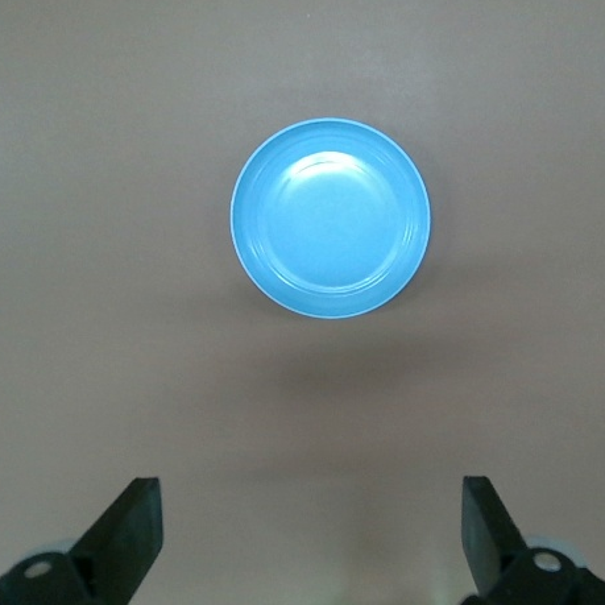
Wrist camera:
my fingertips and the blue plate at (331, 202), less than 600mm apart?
yes

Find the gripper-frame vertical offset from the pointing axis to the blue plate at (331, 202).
up by 124mm

